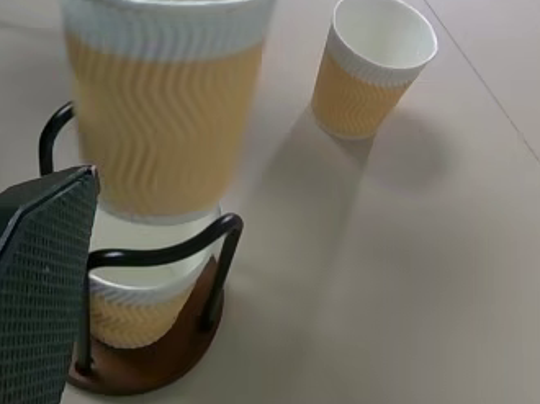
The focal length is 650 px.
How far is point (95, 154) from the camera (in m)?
0.217
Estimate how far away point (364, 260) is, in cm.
40.1
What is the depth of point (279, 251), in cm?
39.3
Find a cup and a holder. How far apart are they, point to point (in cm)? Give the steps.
Cup: pixel (395, 48), depth ≈ 44.9 cm
Holder: pixel (103, 368), depth ≈ 31.1 cm
Offset in the image plane ≈ 24.0 cm
Depth offset = 44.9 - 31.1 = 13.8 cm
Distance = √(offset in the image plane² + depth offset²) = √(24.0² + 13.8²) = 27.7 cm
